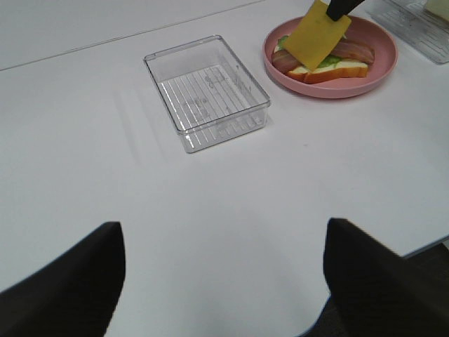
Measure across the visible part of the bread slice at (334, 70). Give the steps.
True span ≈ 12.0 cm
Opposite edges: (289, 76), (368, 66)
Apparent span = √((368 - 289)² + (76 - 66)²) = 80 px
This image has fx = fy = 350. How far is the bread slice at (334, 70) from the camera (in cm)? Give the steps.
Depth = focal length · true span / apparent span = 350 · 12.0 / 80 = 52.5 cm
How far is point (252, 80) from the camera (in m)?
0.494
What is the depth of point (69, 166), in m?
0.475
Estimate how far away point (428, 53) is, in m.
0.576
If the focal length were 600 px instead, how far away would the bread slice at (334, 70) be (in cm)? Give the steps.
Depth = focal length · true span / apparent span = 600 · 12.0 / 80 = 90.0 cm
